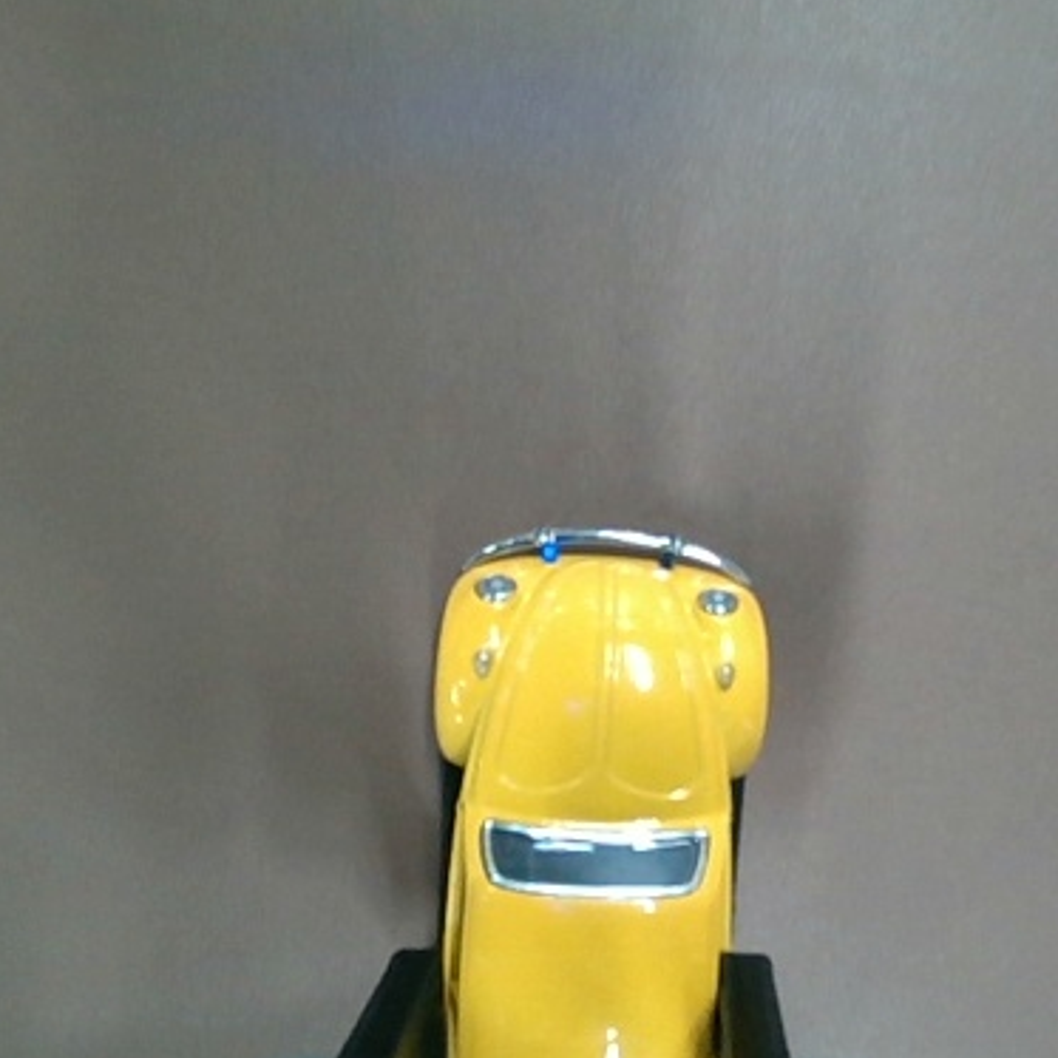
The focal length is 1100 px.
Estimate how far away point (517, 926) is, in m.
0.14
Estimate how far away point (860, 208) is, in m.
0.16
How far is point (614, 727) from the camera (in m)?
0.14
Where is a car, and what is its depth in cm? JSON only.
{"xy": [588, 869], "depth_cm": 14.3}
